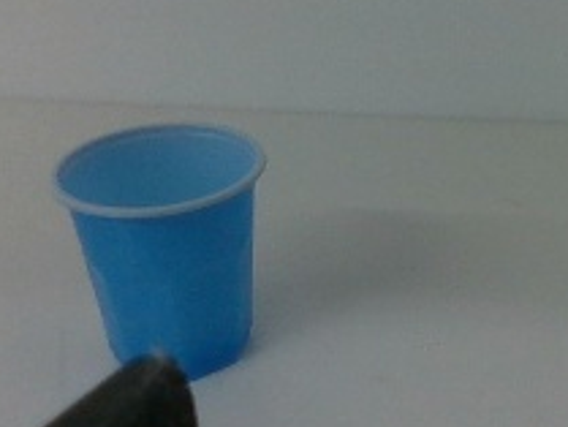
Operator: Does the gap between the lens and the cup at <164, 251> exceed 90 centimetres?
Robot: no
Operator: How far off is the point at <9, 354> from whoever took this picture? Round it. Reply in plain English.
Robot: It's roughly 49 centimetres from the lens.
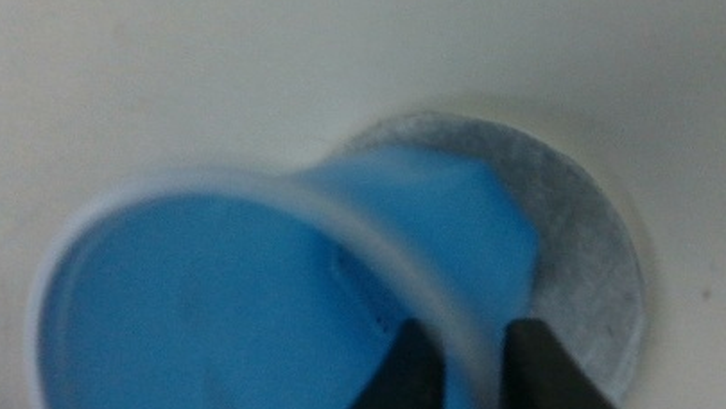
Operator: Does the gap between the lens and the cup at <264, 316> exceed 40 centimetres?
Robot: no
Operator: How far off is the point at <155, 305> from whoever took this picture? Round it. Reply in plain English.
Robot: It's roughly 16 centimetres from the lens.
